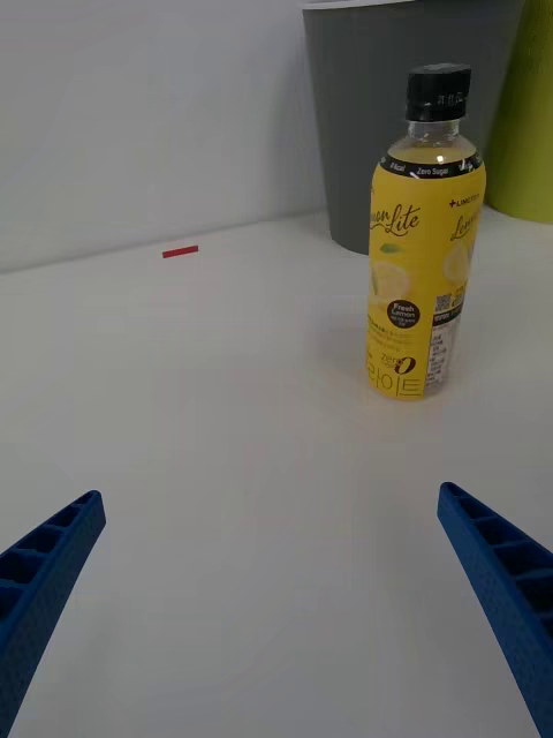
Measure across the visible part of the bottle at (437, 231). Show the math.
Physical size ≈ 6.0 cm
Edges: (370, 228), (475, 234)
Size in pixels = √((475 - 370)² + (234 - 228)²) = 105 px
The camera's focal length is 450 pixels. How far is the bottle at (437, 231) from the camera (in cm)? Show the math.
Depth = focal length × physical size / size in pixels = 450 × 6.0 / 105 = 25.7 cm
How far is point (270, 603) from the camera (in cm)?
23.1
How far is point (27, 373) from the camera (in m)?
0.421
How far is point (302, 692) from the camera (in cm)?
19.9
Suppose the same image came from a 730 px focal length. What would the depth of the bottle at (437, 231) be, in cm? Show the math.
Depth = focal length × physical size / size in pixels = 730 × 6.0 / 105 = 41.7 cm
